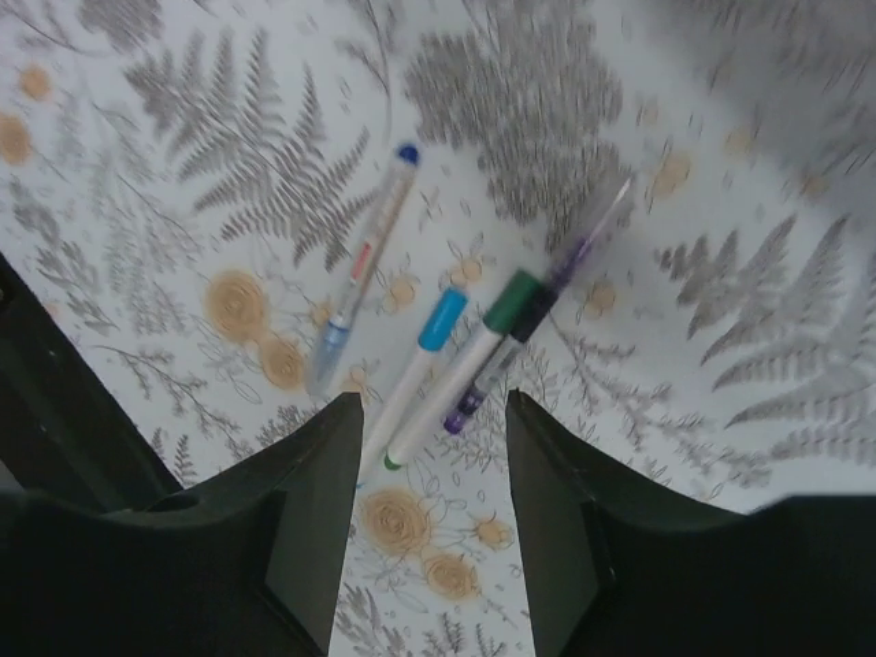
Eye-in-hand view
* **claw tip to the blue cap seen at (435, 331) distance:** 4.3 in
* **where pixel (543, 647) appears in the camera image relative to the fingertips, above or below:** Below
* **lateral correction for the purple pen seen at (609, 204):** Right
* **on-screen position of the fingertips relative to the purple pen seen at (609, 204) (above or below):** Below
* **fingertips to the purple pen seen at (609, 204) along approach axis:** 4.3 in
